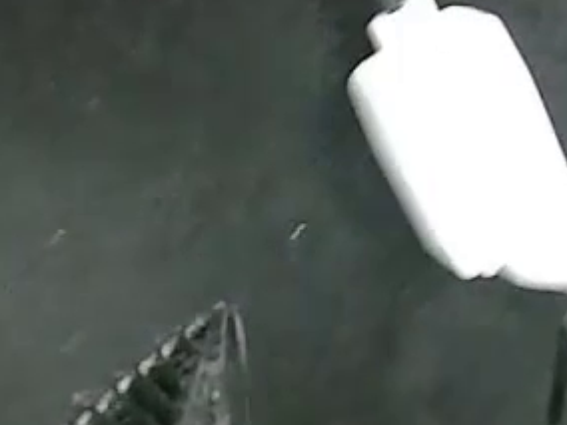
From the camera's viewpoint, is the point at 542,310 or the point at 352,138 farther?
the point at 542,310

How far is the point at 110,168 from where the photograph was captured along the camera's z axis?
18.1cm

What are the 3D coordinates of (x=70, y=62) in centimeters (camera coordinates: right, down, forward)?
(-4.0, -2.8, 17.3)

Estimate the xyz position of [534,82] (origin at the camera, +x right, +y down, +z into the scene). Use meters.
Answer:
(0.056, -0.029, 0.202)

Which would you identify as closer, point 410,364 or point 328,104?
point 328,104

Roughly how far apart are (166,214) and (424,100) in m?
0.057

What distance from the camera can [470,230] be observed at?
0.186 meters

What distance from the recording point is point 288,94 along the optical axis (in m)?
0.187

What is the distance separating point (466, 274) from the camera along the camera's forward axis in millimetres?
192

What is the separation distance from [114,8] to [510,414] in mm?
138

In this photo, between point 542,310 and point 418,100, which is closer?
point 418,100

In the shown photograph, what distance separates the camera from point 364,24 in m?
0.187

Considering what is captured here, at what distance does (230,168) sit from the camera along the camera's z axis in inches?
7.41

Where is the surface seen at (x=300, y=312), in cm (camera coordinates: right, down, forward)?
(0.4, 2.2, 20.2)

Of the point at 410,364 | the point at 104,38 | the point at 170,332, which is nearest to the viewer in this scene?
the point at 104,38

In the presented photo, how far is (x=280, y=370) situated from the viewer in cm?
20.5

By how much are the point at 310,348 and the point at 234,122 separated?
56 millimetres

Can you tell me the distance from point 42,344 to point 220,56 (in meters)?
0.069

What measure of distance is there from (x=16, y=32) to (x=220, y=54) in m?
0.038

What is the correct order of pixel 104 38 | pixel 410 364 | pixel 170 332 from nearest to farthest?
pixel 104 38 < pixel 170 332 < pixel 410 364

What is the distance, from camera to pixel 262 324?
0.658 feet

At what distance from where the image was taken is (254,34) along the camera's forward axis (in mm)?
182
